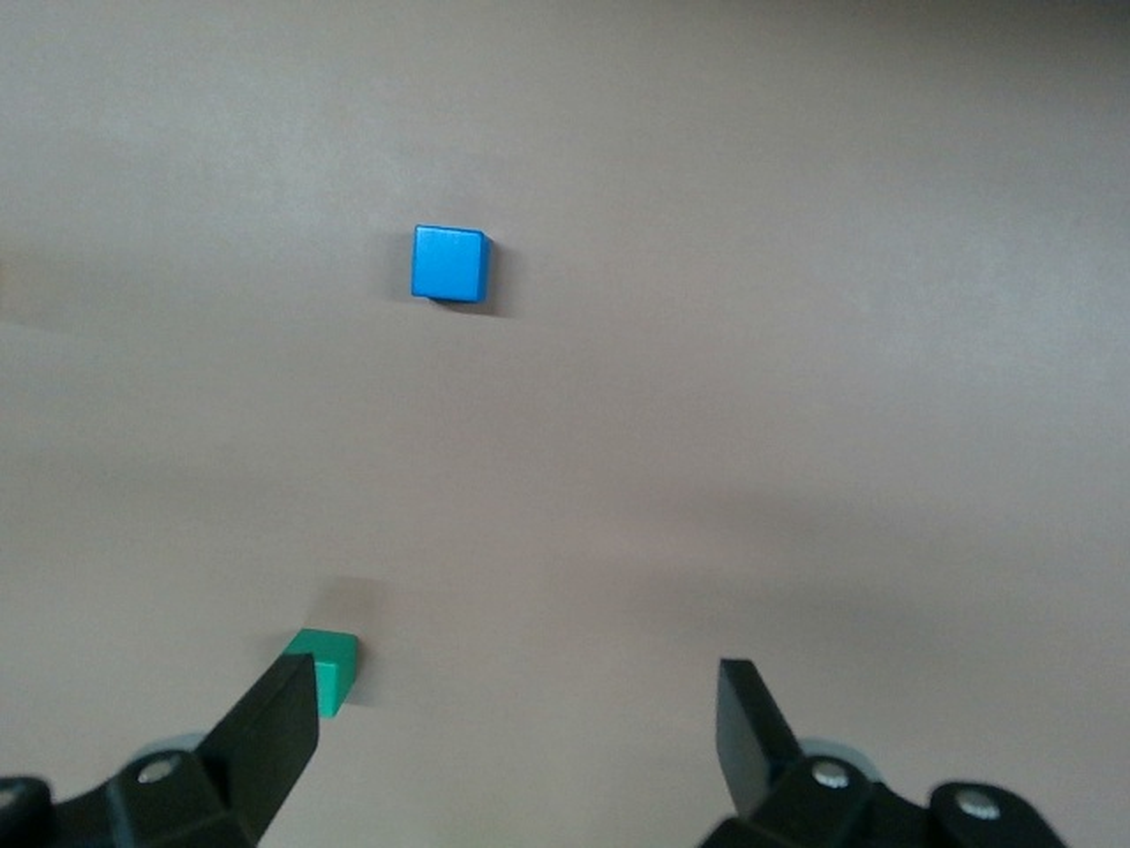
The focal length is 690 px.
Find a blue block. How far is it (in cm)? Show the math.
Position in the image: (449, 257)
Endpoints: (414, 260), (488, 267)
Size in pixels = sqrt((488 - 414)**2 + (267 - 260)**2) = 74 px
Real size ~ 5.2 cm
Depth = focal length * real size / size in pixels = 690 * 5.2 / 74 = 48.5 cm
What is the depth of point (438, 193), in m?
0.524
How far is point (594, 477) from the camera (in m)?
0.564
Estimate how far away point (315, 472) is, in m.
0.563
